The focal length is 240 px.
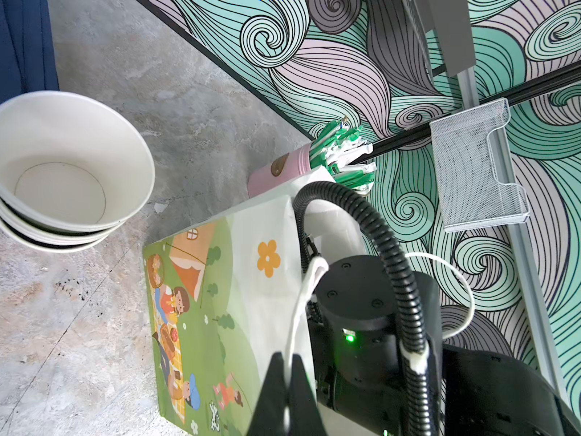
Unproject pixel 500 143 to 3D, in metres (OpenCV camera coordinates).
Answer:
(0.472, -0.156, 0.574)

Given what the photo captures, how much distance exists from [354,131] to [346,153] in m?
0.037

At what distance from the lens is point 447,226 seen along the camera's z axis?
0.599 meters

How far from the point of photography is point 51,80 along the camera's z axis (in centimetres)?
23.2

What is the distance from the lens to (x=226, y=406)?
19.6 cm

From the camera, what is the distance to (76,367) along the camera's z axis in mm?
255

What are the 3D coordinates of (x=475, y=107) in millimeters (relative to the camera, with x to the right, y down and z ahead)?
(439, -246, 605)

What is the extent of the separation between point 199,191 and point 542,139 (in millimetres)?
775

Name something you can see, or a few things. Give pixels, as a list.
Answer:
- white cord handle (299,309)

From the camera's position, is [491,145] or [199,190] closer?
[199,190]

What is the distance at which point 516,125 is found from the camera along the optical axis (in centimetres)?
63.3

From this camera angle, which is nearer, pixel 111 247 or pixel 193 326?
pixel 193 326

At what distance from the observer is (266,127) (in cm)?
59.3

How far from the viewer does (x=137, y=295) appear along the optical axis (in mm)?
313

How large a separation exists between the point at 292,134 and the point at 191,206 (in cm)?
37.2

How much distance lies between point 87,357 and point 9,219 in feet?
0.618

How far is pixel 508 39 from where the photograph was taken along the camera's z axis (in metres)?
0.522

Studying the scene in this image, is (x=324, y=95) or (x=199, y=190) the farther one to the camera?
(x=324, y=95)
